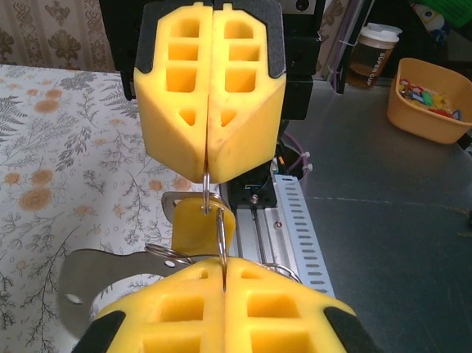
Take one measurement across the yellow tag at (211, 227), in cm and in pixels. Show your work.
Actual size ≈ 2.2 cm
Edges: (172, 225), (234, 229)
Apparent size = sqrt((234 - 172)^2 + (229 - 225)^2) = 62 px
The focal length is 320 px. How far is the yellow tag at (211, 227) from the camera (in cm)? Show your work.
Depth = focal length * actual size / apparent size = 320 * 2.2 / 62 = 11.4 cm
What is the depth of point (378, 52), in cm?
71.0
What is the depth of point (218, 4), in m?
0.120
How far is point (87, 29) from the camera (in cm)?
68.0
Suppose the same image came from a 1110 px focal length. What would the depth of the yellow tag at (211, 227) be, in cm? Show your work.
Depth = focal length * actual size / apparent size = 1110 * 2.2 / 62 = 39.4 cm
